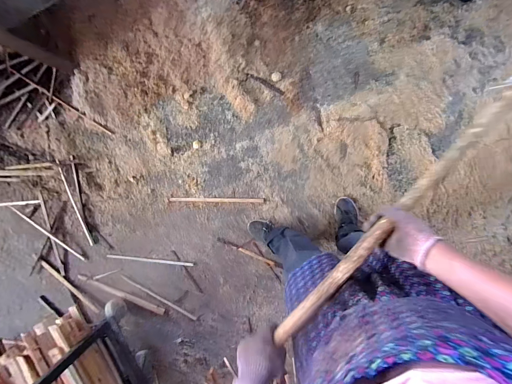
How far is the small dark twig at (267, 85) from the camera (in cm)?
127.3
